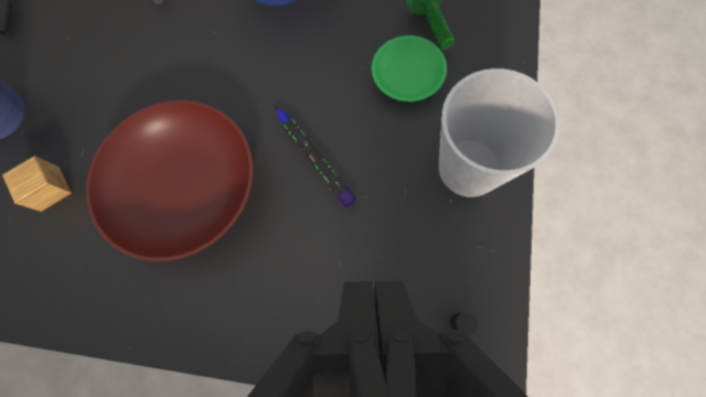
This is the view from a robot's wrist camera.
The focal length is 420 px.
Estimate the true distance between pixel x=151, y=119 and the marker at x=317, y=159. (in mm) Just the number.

168

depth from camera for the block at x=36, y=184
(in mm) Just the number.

391

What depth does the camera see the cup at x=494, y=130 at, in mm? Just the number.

385

